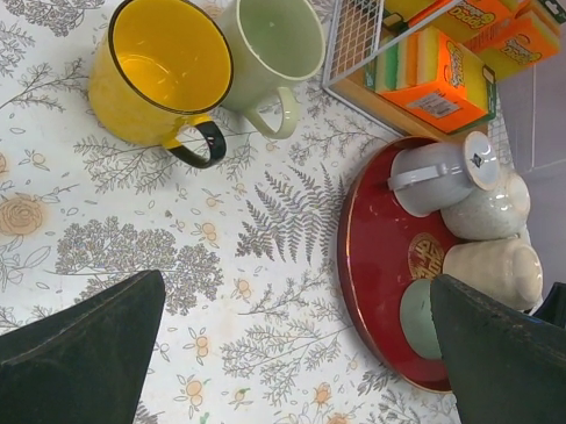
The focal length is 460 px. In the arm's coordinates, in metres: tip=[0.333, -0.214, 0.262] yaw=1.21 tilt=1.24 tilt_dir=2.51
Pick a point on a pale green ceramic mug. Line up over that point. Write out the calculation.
Pale green ceramic mug: pixel (271, 26)
Going straight down, the gripper lands at: (99, 319)
Offset right in the picture ≈ 0.096 m
Offset up in the picture ≈ 0.258 m
Picture right, in the arm's axes = (cos(yaw), sin(yaw)) = (cos(1.21), sin(1.21)) = (0.353, 0.936)
Picture up, in the arm's axes = (-sin(yaw), cos(yaw)) = (-0.936, 0.353)
Move = offset right × picture right + offset up × picture up = 0.096 × (0.353, 0.936) + 0.258 × (-0.936, 0.353) = (-0.208, 0.181) m
Target = tip + move = (0.333, -0.214) + (-0.208, 0.181) = (0.125, -0.033) m
Length of the move = √((-0.208)² + 0.181²) = 0.276 m
Already lined up (within 0.02 m)? 0.276 ≥ 0.02, so no
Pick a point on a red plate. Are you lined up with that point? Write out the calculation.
Red plate: pixel (391, 249)
Going straight down, the gripper lands at: (99, 319)
Offset right in the picture ≈ 0.303 m
Offset up in the picture ≈ 0.094 m
Picture right, in the arm's axes = (cos(yaw), sin(yaw)) = (cos(1.21), sin(1.21)) = (0.353, 0.936)
Picture up, in the arm's axes = (-sin(yaw), cos(yaw)) = (-0.936, 0.353)
Move = offset right × picture right + offset up × picture up = 0.303 × (0.353, 0.936) + 0.094 × (-0.936, 0.353) = (0.019, 0.317) m
Target = tip + move = (0.333, -0.214) + (0.019, 0.317) = (0.352, 0.103) m
Length of the move = √(0.019² + 0.317²) = 0.318 m
Lined up (within 0.02 m)? 0.318 ≥ 0.02, so no
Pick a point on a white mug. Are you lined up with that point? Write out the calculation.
White mug: pixel (501, 268)
Going straight down, the gripper lands at: (99, 319)
Offset right in the picture ≈ 0.394 m
Offset up in the picture ≈ 0.070 m
Picture right, in the arm's axes = (cos(yaw), sin(yaw)) = (cos(1.21), sin(1.21)) = (0.353, 0.936)
Picture up, in the arm's axes = (-sin(yaw), cos(yaw)) = (-0.936, 0.353)
Move = offset right × picture right + offset up × picture up = 0.394 × (0.353, 0.936) + 0.070 × (-0.936, 0.353) = (0.074, 0.393) m
Target = tip + move = (0.333, -0.214) + (0.074, 0.393) = (0.407, 0.179) m
Length of the move = √(0.074² + 0.393²) = 0.400 m
Lined up (within 0.02 m)? 0.400 ≥ 0.02, so no
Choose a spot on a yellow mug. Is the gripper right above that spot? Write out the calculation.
Yellow mug: pixel (163, 69)
Going straight down, the gripper lands at: (99, 319)
Offset right in the picture ≈ 0.019 m
Offset up in the picture ≈ 0.205 m
Picture right, in the arm's axes = (cos(yaw), sin(yaw)) = (cos(1.21), sin(1.21)) = (0.353, 0.936)
Picture up, in the arm's axes = (-sin(yaw), cos(yaw)) = (-0.936, 0.353)
Move = offset right × picture right + offset up × picture up = 0.019 × (0.353, 0.936) + 0.205 × (-0.936, 0.353) = (-0.185, 0.090) m
Target = tip + move = (0.333, -0.214) + (-0.185, 0.090) = (0.148, -0.124) m
Length of the move = √((-0.185)² + 0.090²) = 0.206 m
Lined up (within 0.02 m)? 0.206 ≥ 0.02, so no
